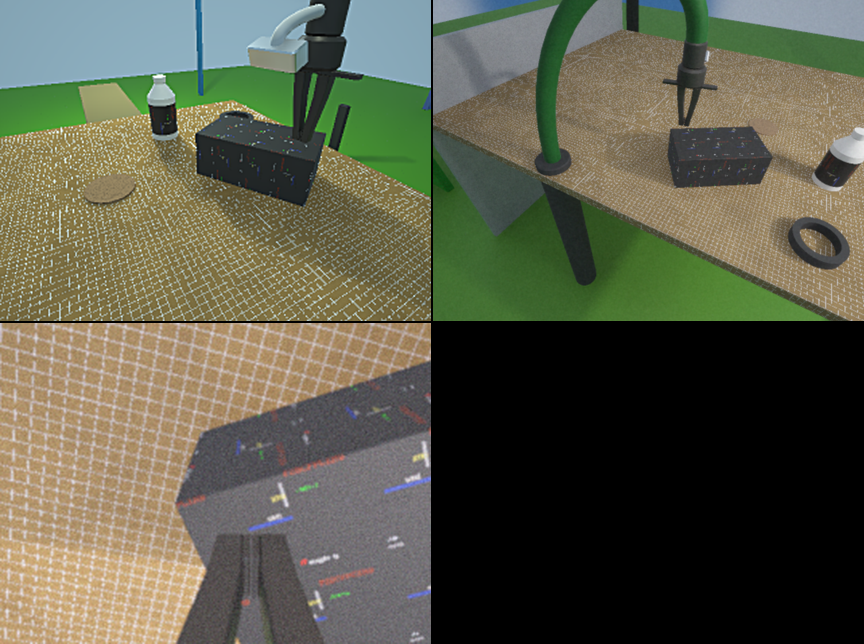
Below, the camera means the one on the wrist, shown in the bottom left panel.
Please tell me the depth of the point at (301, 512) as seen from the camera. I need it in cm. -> 16.5 cm
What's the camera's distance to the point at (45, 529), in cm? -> 29.6 cm
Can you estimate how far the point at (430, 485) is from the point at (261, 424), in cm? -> 9.8 cm
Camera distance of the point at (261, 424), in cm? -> 22.0 cm
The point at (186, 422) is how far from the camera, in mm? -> 248 mm
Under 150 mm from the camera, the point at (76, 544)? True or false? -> false
